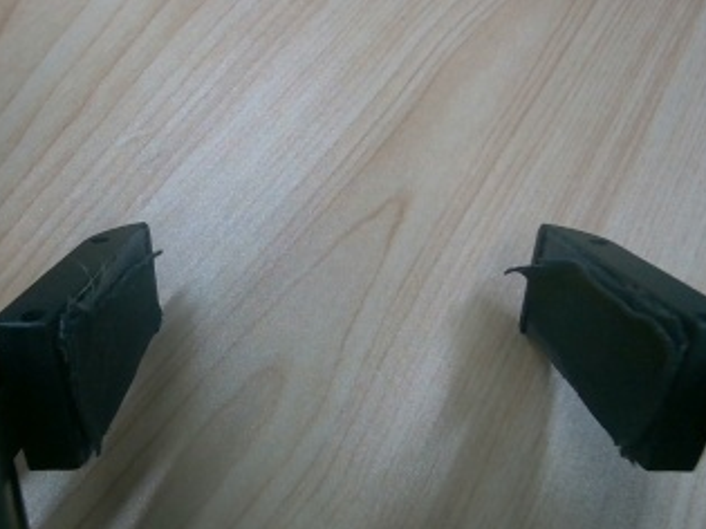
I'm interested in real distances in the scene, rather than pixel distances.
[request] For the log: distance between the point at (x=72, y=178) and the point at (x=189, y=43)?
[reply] The point at (x=72, y=178) and the point at (x=189, y=43) are 51 millimeters apart.
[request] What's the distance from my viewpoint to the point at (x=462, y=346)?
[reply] Relative to the camera, the point at (x=462, y=346) sits at a depth of 104 millimeters.
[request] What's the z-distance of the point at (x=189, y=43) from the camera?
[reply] The camera's distance to the point at (x=189, y=43) comes out to 132 millimeters.
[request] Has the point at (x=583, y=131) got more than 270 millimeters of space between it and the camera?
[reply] no
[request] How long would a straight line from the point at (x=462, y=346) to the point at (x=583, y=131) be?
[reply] Going straight from the point at (x=462, y=346) to the point at (x=583, y=131) covers 69 millimeters.
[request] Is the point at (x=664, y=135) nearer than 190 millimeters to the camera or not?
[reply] yes
